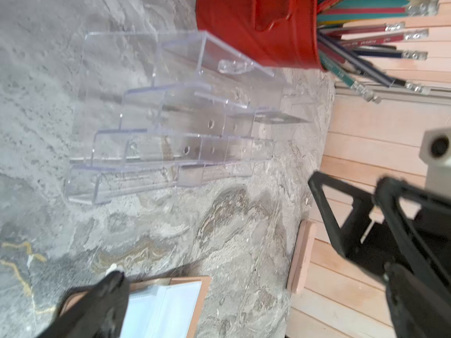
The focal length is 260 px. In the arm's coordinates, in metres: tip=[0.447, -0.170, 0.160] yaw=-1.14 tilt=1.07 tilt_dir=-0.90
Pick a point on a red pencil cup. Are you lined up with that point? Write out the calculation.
Red pencil cup: at (256, 2)
Where the gripper would land, going straight down: (46, 190)
Offset right in the image ≈ 0.131 m
Offset up in the image ≈ 0.113 m
Image right, in the arm's axes = (cos(yaw), sin(yaw)) = (cos(-1.14), sin(-1.14)) = (0.418, -0.909)
Image up, in the arm's axes = (-sin(yaw), cos(yaw)) = (0.909, 0.418)
Move = offset right × image right + offset up × image up = 0.131 × (0.418, -0.909) + 0.113 × (0.909, 0.418) = (0.157, -0.072) m
New position = tip + move = (0.447, -0.170) + (0.157, -0.072) = (0.604, -0.242) m
Distance to move = √(0.157² + (-0.072)²) = 0.173 m
Lined up (within 0.02 m)? 0.173 ≥ 0.02, so no
